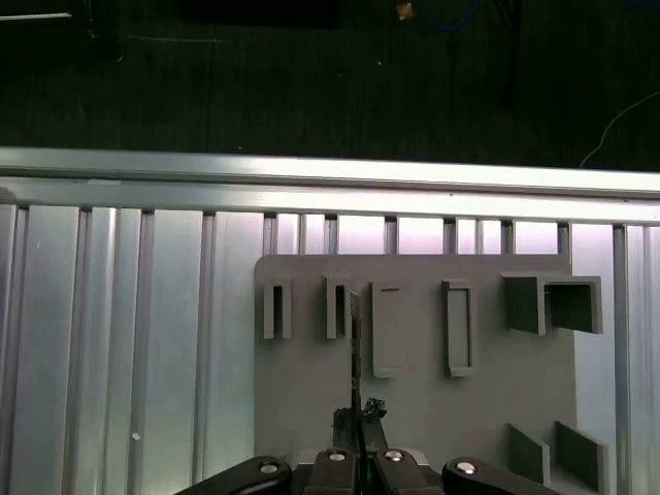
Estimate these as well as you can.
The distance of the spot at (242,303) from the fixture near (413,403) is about 12.5 cm.
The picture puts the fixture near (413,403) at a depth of 25.9 cm.
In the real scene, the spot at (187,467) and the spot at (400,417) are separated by 13.8 cm, point to point.
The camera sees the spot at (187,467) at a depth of 25.5 cm.
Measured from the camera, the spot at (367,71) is 110.1 cm away.
